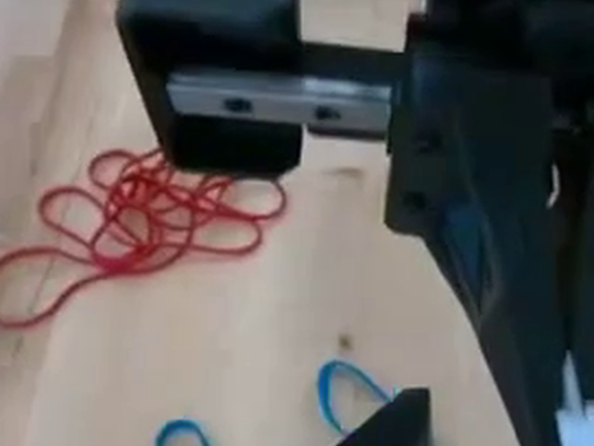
### If I'm looking through this camera, how far away is the spot at pixel x=324, y=438?
1: 42.7 centimetres
2: 62.9 centimetres
3: 92.6 centimetres
4: 29.0 centimetres
4

### Distance, the spot at pixel x=520, y=224 to the spot at pixel x=202, y=151?
1: 9.0 centimetres
2: 19.4 centimetres
1

### I want to know how far the spot at pixel x=173, y=270 is from the camera.
1: 34.7 centimetres
2: 60.8 centimetres
3: 19.8 centimetres
4: 11.3 centimetres
1

### What is the distance between the spot at pixel x=173, y=270 and the spot at pixel x=424, y=270, measured point to point?
1: 26.1 centimetres
2: 11.6 centimetres
3: 39.2 centimetres
4: 17.4 centimetres
2

### Quick one: depth of the spot at pixel x=424, y=270?
1: 32.9 centimetres
2: 67.6 centimetres
1

### Are the camera and the spot at pixel x=520, y=224 separated by more than 23 centimetres?
1: Yes
2: No
2

### What's the distance from my viewpoint to the spot at pixel x=77, y=143?
1: 39.7 centimetres
2: 56.1 centimetres
1

